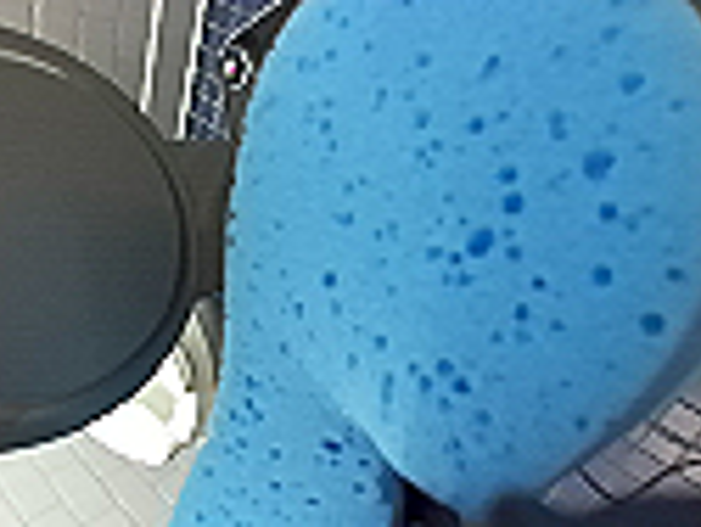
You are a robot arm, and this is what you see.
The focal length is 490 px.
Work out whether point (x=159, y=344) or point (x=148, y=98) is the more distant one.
Point (x=148, y=98).
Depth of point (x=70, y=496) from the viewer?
1054mm.
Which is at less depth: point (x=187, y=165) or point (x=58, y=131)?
Point (x=58, y=131).
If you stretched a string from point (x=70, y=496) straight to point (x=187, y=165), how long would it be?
1133mm.
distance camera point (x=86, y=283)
155mm.
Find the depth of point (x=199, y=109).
1155mm.
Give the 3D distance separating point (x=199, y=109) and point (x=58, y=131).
1085mm.
